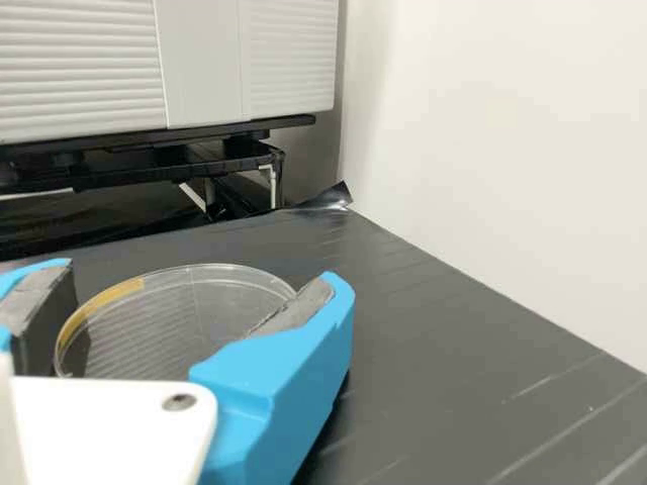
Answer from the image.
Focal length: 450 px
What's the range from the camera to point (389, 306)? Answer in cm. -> Roughly 20.9 cm from the viewpoint.
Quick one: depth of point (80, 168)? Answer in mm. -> About 402 mm from the camera.
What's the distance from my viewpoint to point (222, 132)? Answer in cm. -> Roughly 43.5 cm from the viewpoint.
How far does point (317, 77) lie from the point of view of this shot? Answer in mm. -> Approximately 454 mm.
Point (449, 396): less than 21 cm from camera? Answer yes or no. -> Yes.
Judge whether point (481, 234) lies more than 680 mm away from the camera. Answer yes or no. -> No.
